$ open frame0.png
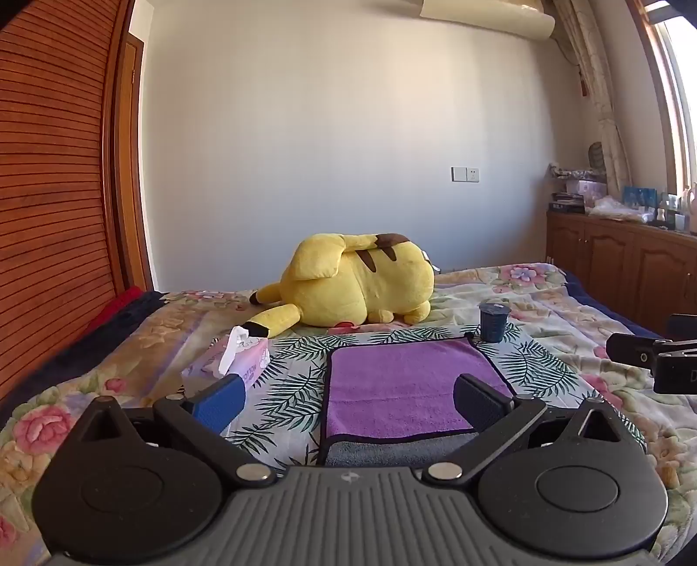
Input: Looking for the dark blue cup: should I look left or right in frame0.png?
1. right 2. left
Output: 1
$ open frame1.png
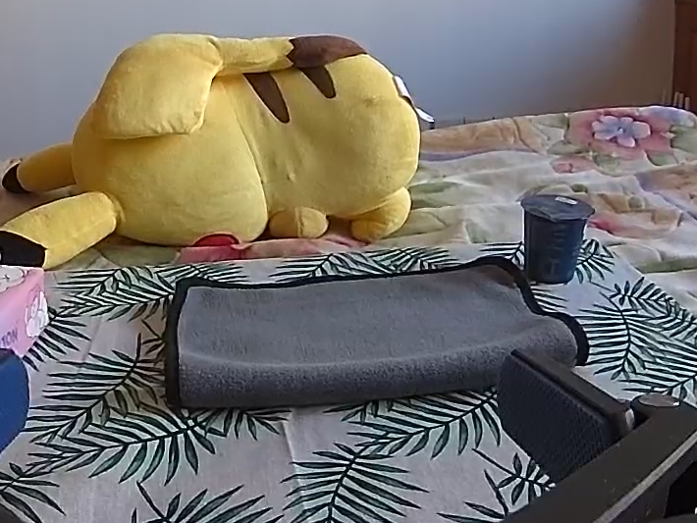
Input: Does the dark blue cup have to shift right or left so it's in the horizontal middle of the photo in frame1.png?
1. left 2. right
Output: 1
